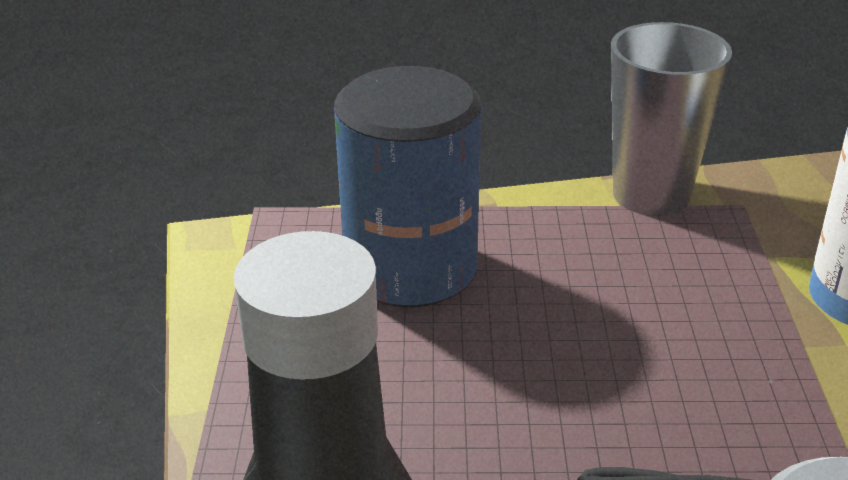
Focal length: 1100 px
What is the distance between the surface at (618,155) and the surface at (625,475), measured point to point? 22.6cm
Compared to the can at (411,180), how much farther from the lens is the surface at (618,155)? 11.1cm
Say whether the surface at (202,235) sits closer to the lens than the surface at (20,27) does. yes
